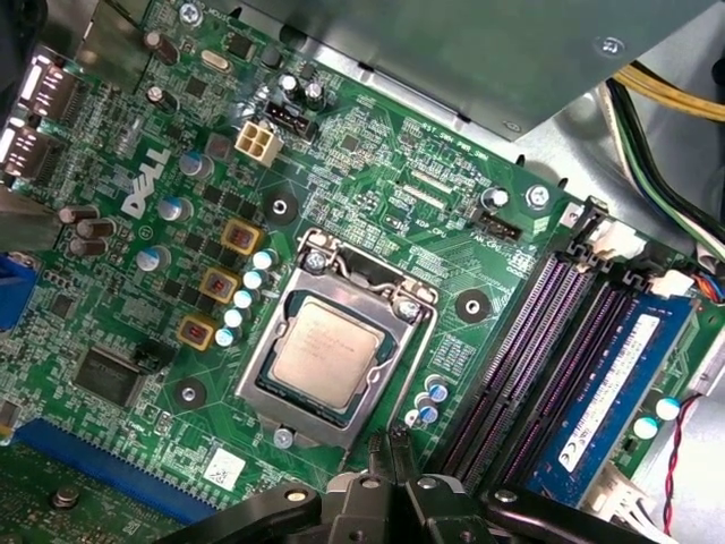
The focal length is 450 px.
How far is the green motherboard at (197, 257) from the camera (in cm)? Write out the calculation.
Real span ≈ 16.7 cm
Edges: (38, 178), (466, 392)
Span in the image = √((466 − 38)² + (392 − 178)²) = 479 px
Depth = focal length × real span ÷ span in the image = 450 × 16.7 ÷ 479 = 15.7 cm
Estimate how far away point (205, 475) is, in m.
0.16
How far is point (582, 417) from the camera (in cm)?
14.1
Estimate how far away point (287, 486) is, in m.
0.10
